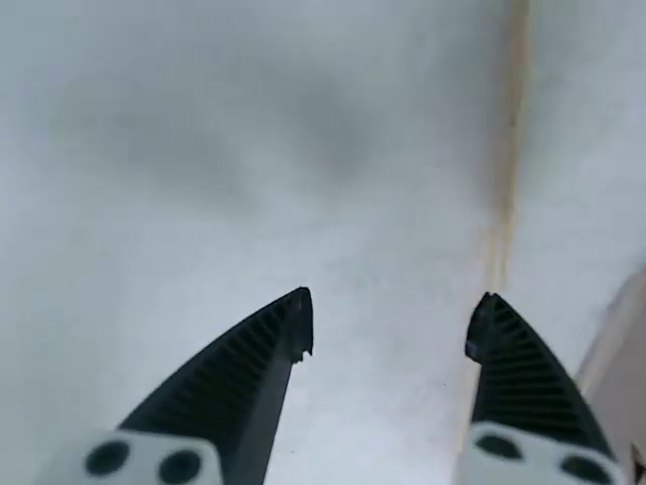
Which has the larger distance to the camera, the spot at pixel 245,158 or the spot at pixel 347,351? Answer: Farther: the spot at pixel 347,351
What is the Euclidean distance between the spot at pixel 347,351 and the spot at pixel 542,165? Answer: Roughly 0.095 m.
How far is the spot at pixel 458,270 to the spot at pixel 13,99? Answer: Close to 0.151 m.
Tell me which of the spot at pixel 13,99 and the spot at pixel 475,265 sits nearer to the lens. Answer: The spot at pixel 13,99.
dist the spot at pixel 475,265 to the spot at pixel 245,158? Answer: They're about 0.089 m apart.
